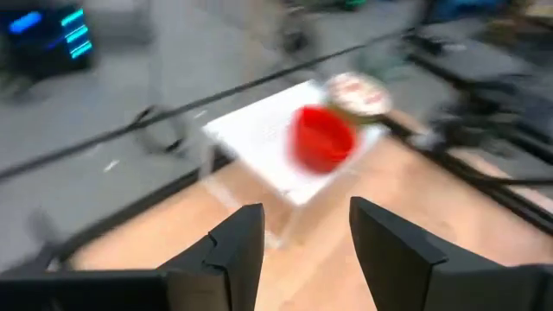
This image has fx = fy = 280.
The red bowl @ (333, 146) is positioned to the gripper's right.
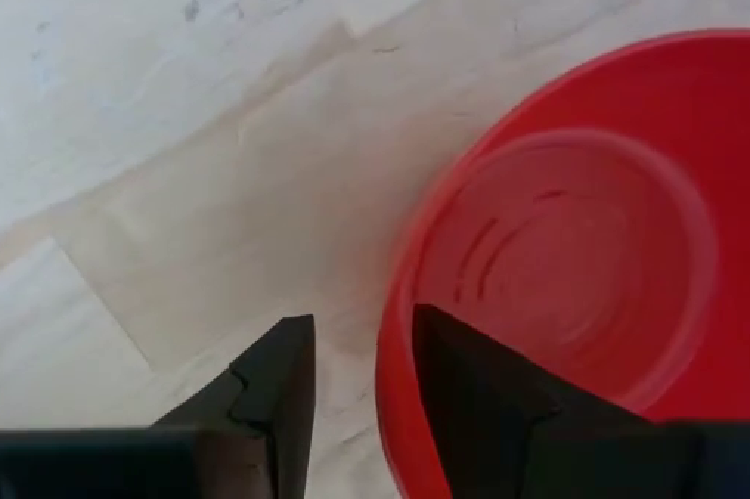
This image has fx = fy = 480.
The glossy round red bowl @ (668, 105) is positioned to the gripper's right.
